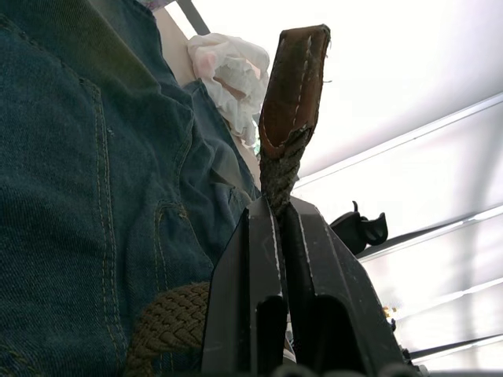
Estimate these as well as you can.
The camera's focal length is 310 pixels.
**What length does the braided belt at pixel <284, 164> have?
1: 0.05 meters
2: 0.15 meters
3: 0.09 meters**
1: 0.05 meters

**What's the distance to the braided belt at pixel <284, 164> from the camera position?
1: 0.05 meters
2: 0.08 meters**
2: 0.08 meters

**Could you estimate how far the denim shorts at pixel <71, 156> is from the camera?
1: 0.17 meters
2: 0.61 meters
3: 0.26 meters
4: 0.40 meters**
1: 0.17 meters

